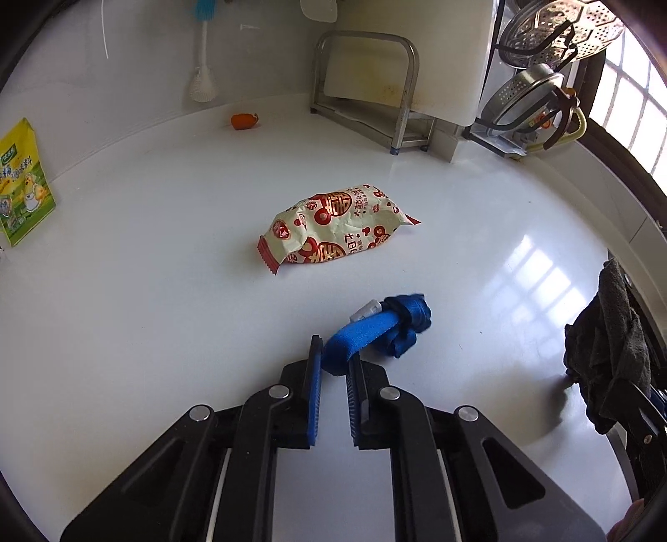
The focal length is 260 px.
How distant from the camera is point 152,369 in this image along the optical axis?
0.116m

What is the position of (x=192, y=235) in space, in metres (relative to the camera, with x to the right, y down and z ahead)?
(-0.115, -0.035, 0.184)

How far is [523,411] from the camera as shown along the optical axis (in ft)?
0.390

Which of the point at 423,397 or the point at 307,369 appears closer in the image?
the point at 307,369

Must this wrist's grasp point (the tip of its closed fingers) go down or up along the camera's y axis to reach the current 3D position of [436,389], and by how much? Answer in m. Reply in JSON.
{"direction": "down", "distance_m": 0.029}

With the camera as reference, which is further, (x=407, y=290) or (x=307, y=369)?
(x=407, y=290)

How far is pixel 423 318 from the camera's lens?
0.428ft

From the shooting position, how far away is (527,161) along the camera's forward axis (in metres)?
0.427

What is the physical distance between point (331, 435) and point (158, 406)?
9.6cm

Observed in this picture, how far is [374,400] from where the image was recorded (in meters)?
0.078

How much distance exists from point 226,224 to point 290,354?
4.82 inches

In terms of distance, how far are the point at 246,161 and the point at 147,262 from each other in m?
0.167

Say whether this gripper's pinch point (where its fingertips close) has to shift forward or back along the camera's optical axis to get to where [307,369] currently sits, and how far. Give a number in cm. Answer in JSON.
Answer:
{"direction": "back", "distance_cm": 3.8}

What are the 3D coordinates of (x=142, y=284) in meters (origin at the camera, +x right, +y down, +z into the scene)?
(-0.141, 0.004, 0.149)

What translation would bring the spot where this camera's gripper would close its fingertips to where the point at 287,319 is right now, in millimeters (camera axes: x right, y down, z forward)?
(-27, -11, 19)

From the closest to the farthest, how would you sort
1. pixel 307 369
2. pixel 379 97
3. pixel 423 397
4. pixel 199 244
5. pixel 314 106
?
pixel 307 369 < pixel 423 397 < pixel 199 244 < pixel 379 97 < pixel 314 106

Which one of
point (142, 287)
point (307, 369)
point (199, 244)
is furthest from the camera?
point (199, 244)

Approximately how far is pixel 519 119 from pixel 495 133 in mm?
81

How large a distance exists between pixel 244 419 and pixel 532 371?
0.627 feet

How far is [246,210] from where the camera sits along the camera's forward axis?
20.8 centimetres

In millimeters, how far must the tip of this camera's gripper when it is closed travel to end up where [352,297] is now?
42

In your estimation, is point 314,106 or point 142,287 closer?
point 142,287

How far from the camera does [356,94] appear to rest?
1.034ft

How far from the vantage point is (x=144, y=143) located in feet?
0.885

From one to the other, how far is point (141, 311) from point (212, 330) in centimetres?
5.8

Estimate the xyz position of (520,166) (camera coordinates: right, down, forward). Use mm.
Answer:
(429, -259, 428)

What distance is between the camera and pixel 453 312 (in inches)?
6.45
